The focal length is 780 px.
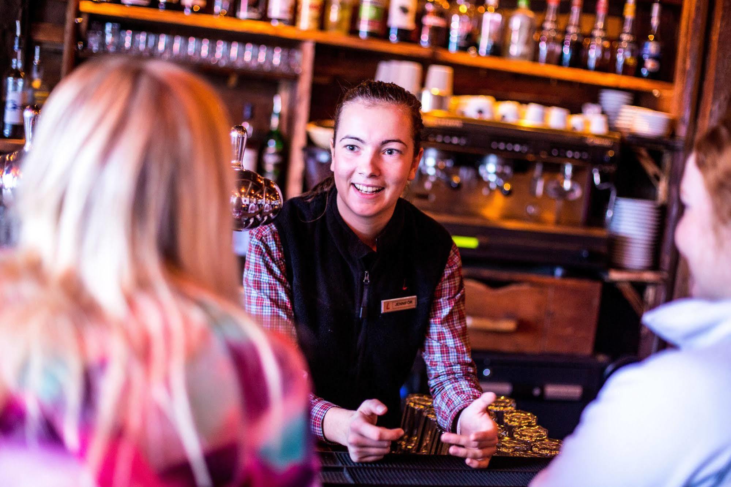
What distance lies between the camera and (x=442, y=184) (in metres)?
3.51

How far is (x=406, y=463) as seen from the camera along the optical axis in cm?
126

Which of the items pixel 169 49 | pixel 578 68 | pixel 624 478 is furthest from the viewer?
pixel 578 68

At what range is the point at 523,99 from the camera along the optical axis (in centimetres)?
381

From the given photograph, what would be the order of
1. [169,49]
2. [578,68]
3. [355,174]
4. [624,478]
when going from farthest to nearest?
1. [578,68]
2. [169,49]
3. [355,174]
4. [624,478]

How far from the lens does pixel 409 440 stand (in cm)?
144

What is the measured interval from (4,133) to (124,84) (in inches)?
94.2

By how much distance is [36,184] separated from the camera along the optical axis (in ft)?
2.48

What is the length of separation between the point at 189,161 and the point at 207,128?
4 cm

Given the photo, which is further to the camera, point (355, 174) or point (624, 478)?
point (355, 174)

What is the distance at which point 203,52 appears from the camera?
3111 millimetres

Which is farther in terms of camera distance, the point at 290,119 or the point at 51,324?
the point at 290,119

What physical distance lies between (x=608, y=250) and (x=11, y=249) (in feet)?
10.5

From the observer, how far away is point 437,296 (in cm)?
180

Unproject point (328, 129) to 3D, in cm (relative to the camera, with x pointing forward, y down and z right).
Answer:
(313, -46, -15)

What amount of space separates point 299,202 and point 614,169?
2.12 meters

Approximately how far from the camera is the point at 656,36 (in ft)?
12.5

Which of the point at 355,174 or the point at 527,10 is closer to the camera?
the point at 355,174

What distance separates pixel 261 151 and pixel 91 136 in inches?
106

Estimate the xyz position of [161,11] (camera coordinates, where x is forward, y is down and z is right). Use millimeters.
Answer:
(3094, -925, -814)

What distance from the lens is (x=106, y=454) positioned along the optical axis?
68 centimetres

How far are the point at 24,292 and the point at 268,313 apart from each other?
94cm

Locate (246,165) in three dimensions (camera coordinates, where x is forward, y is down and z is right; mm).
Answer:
(3242, -324, -496)
